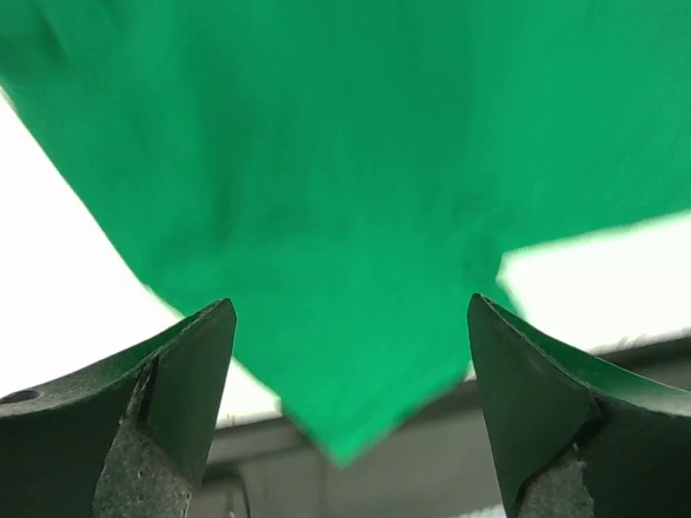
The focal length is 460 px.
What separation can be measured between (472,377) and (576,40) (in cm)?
22.3

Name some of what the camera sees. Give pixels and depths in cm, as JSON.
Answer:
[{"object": "green cloth", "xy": [325, 180], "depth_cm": 24.5}]

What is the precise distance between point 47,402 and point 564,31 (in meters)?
0.278

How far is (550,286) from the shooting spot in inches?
12.31

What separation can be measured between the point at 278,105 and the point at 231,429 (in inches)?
8.01

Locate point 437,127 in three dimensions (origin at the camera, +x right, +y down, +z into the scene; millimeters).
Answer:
(50, -71, 247)

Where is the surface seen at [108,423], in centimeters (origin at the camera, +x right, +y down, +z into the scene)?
(-3.8, 2.7, 7.5)

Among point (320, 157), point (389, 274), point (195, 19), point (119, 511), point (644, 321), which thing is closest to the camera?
point (119, 511)

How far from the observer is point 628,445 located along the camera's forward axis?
6.2 cm

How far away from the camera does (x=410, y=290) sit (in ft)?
0.938

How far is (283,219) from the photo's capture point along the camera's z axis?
0.249 metres

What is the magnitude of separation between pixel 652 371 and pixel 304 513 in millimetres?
300

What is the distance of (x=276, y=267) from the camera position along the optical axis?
260 millimetres

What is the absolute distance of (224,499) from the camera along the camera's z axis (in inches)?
12.12

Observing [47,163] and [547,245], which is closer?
[47,163]

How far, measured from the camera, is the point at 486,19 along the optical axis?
0.758 ft

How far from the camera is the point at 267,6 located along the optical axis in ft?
0.673

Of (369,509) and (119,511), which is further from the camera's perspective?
(369,509)
